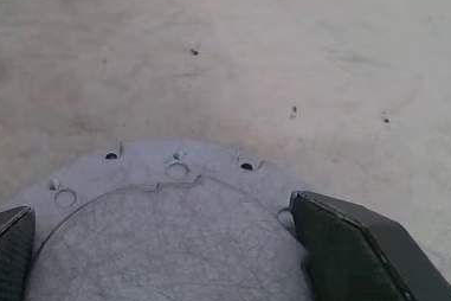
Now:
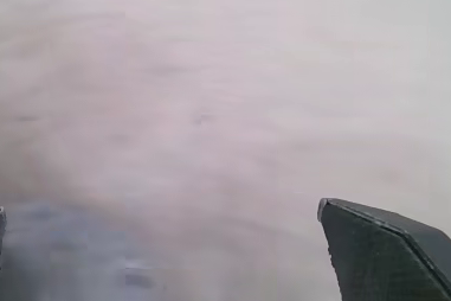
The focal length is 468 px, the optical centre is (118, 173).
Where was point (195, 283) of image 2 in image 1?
hidden
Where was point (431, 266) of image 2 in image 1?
on the gripper
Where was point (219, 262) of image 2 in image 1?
hidden
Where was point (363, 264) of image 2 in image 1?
on the gripper
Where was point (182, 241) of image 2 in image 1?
hidden
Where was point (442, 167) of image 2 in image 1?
out of view
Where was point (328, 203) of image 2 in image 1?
on the gripper
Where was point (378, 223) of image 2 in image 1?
on the gripper
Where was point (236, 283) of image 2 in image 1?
out of view
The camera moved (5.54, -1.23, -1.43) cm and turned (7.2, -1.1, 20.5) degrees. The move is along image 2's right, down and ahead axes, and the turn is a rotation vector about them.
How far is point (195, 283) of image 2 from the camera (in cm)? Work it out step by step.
Same point in image 1: hidden, so can't triangulate
Estimated depth ≈ 13.3 cm
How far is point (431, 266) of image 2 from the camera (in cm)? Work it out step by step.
Same point in image 1: it moves with the camera, so can't triangulate
Estimated depth ≈ 6.8 cm
